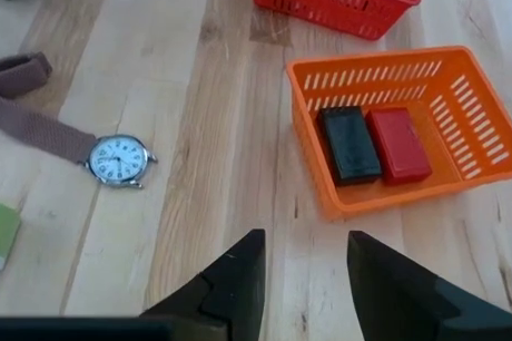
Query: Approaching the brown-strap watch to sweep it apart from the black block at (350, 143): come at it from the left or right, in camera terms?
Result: right
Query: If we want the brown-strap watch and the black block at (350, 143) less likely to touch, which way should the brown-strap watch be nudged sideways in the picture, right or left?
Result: left
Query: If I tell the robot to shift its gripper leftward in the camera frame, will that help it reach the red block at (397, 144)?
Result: no
